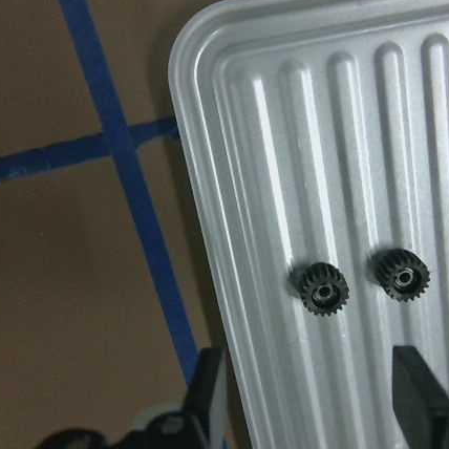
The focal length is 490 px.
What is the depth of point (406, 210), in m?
0.22
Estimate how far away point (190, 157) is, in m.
0.19
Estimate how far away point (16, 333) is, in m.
0.22
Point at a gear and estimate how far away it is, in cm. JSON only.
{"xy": [324, 289], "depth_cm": 22.1}
